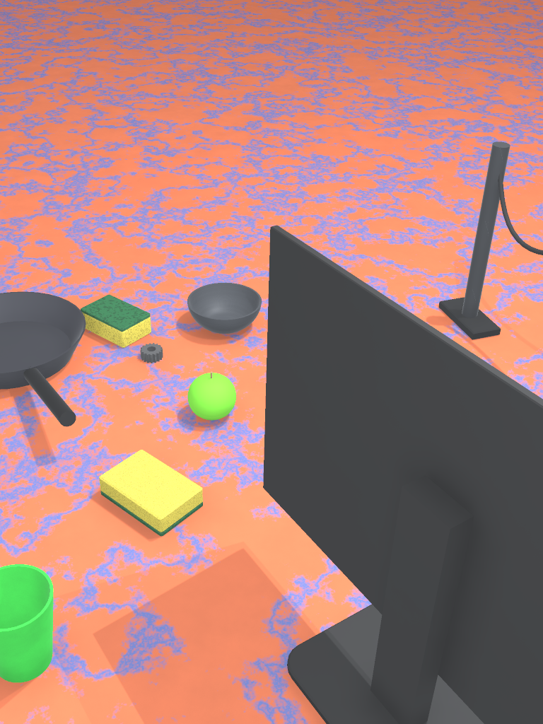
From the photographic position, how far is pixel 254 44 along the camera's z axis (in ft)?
9.905

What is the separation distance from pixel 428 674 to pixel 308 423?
0.252 metres

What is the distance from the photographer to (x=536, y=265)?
5.254 ft

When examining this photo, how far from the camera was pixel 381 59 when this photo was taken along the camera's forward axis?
288.9 cm

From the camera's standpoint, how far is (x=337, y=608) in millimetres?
904

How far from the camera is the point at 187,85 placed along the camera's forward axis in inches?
100.75

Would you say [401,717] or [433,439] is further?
[401,717]

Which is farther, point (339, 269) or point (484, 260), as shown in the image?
point (484, 260)

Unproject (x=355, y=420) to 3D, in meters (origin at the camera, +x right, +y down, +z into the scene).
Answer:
(0.076, 0.052, 0.736)

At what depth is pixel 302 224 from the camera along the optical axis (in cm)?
173.0

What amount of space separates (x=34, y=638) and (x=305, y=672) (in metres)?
0.267

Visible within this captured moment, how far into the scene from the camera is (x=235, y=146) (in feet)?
6.942

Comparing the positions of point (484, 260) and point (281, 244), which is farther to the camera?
point (484, 260)

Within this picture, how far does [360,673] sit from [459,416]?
34.7 cm

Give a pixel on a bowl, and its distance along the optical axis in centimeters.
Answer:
(224, 307), 141.6 centimeters

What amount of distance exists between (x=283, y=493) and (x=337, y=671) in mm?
190

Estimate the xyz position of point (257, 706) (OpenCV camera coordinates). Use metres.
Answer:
(-0.014, 0.336, 0.803)

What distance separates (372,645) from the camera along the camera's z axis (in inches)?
33.60
